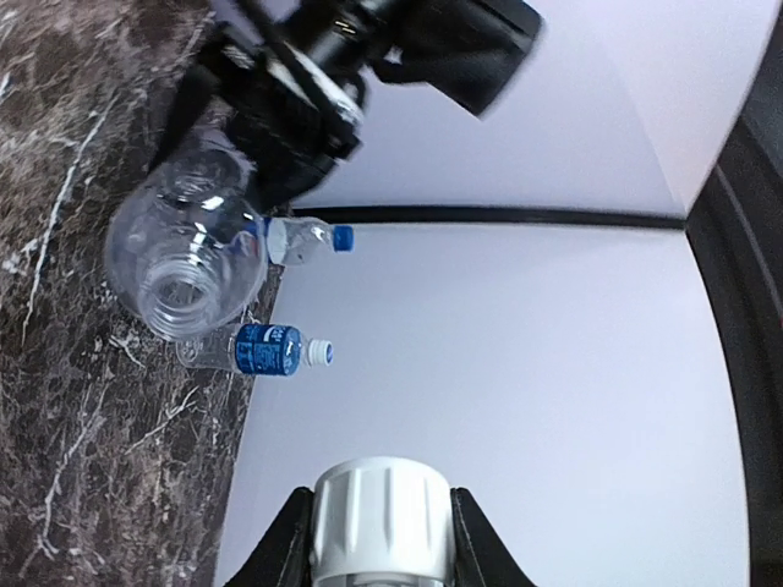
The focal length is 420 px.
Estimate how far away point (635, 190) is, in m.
0.791
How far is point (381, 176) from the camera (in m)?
0.868
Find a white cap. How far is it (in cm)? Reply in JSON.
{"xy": [382, 513], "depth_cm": 7.5}
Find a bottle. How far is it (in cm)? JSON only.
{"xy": [251, 349], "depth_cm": 48.0}
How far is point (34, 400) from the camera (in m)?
0.280
